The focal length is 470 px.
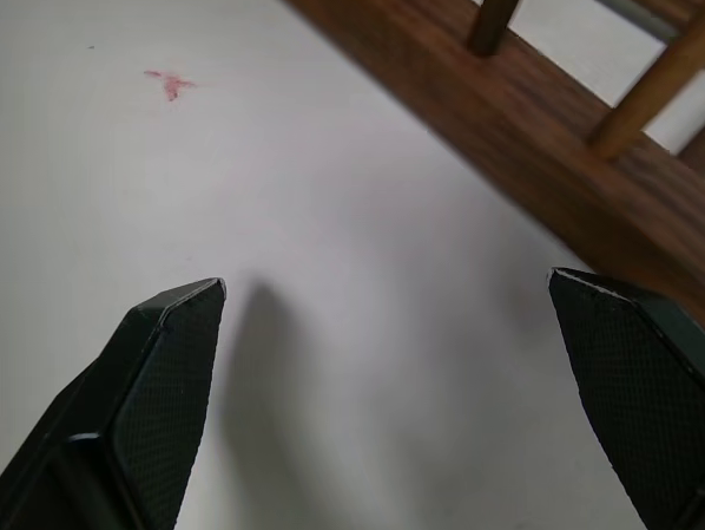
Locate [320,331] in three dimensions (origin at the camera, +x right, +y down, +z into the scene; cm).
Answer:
(-0.8, 1.6, 11.2)

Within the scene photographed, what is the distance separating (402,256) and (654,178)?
2.37 inches

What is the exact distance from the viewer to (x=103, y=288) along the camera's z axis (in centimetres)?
11.2

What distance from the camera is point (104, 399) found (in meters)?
0.057

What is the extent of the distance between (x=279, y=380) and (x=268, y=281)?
0.025m

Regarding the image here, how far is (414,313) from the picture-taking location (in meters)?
0.114

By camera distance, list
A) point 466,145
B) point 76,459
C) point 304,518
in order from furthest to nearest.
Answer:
point 466,145 → point 304,518 → point 76,459

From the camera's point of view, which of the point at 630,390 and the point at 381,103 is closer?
the point at 630,390

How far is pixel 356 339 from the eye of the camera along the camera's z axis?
11.1 cm

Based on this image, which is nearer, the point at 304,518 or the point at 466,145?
the point at 304,518

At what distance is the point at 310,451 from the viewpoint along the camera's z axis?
0.327ft

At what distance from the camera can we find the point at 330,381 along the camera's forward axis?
0.107m

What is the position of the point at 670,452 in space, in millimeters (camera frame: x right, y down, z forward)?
(44, 26, 65)

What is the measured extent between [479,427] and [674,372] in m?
0.046

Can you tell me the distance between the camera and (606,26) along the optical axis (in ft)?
0.548

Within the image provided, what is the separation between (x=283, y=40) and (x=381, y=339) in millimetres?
106

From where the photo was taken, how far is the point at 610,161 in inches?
4.22

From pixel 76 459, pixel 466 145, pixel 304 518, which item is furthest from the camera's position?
pixel 466 145

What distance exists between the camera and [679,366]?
2.49 inches

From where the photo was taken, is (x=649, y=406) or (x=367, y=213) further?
(x=367, y=213)

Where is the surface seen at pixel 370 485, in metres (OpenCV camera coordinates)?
(0.004, 0.046, 0.097)

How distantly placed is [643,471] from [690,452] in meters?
0.011
